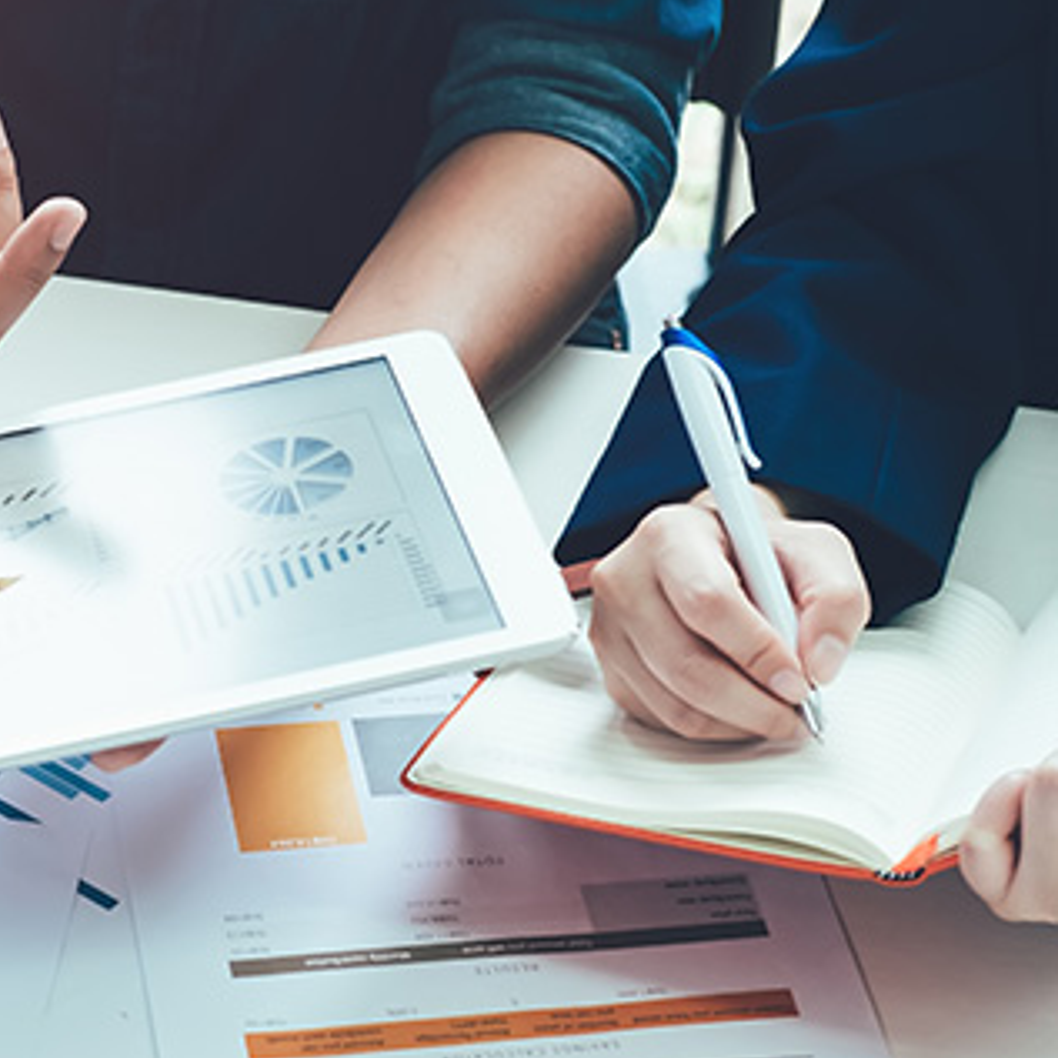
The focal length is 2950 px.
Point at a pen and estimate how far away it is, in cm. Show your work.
Position in the image: (732, 482)
Edges: (672, 322), (819, 735)
Apparent size = √((819 − 672)² + (735 − 322)²) = 438 px
True size ≈ 12.6 cm
Distance from the camera = focal length × true size ÷ apparent size = 2950 × 12.6 ÷ 438 = 84.9 cm
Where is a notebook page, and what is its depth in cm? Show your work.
Position in the image: (745, 782)
Edges: (418, 775), (972, 722)
Apparent size = √((972 − 418)² + (775 − 722)²) = 557 px
True size ≈ 16.0 cm
Distance from the camera = focal length × true size ÷ apparent size = 2950 × 16.0 ÷ 557 = 84.7 cm
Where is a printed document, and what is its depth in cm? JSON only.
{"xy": [458, 996], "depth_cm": 81.6}
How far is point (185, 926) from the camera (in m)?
0.83
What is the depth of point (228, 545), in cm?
87.1
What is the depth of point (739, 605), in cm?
83.6
